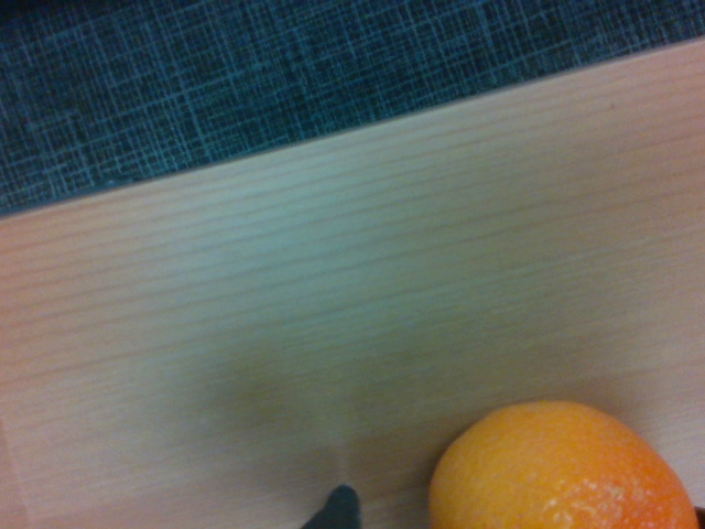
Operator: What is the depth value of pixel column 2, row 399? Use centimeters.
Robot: 12.3 centimeters
